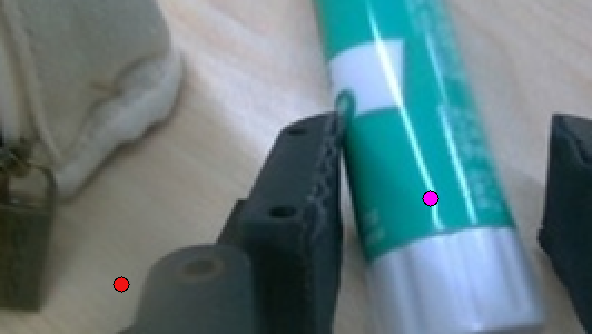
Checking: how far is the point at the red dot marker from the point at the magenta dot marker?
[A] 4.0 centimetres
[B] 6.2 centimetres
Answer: B
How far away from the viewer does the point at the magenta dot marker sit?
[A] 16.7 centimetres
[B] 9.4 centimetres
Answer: B
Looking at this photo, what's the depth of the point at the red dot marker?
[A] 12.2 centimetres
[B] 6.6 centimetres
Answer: A
